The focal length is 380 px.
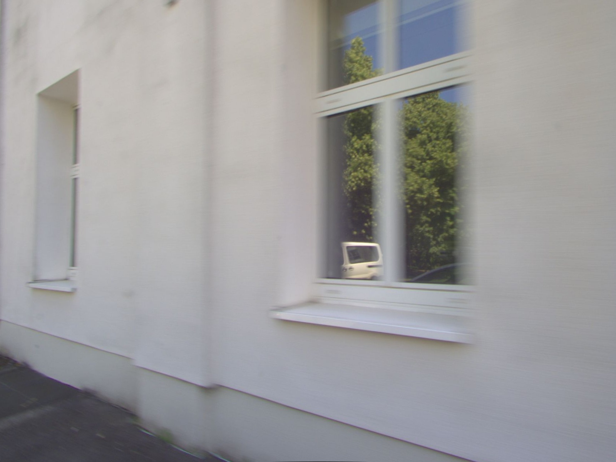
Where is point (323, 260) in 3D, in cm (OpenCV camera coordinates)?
(12, 20, 267)

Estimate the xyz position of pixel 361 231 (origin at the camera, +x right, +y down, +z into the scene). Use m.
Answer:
(1.02, 0.01, 7.08)

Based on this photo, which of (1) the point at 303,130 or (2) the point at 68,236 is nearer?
(1) the point at 303,130

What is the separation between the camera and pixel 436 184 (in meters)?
6.53

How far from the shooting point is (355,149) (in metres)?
6.44

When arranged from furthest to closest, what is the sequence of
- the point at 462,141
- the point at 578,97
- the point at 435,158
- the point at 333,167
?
the point at 435,158 > the point at 462,141 > the point at 333,167 > the point at 578,97

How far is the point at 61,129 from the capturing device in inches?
198

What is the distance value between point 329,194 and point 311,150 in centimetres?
33

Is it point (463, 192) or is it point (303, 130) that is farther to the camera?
point (463, 192)

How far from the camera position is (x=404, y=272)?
233cm

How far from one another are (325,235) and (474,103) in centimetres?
122

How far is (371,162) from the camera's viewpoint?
742 cm

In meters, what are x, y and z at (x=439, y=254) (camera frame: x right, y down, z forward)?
(2.29, 0.40, 6.46)

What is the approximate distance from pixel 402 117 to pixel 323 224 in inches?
34.0

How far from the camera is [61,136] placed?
16.5 ft

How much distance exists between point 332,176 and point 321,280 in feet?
2.72

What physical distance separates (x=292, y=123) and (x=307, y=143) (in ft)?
0.63

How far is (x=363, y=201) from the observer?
283 inches

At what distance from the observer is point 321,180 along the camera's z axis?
8.94ft

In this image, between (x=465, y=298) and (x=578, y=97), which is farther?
(x=465, y=298)

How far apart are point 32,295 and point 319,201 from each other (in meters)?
4.04

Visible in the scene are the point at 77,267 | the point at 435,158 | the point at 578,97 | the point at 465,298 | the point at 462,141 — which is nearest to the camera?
the point at 578,97

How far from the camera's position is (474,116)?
1.99 metres
